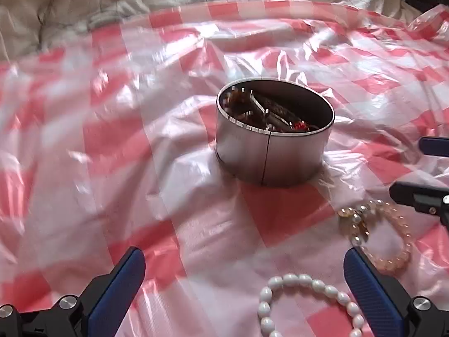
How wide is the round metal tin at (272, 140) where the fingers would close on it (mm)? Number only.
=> 84
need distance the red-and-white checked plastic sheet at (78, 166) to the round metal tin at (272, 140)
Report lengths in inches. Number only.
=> 6.0
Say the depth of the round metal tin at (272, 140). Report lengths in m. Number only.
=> 0.172
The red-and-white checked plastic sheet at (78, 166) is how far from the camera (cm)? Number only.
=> 17.3
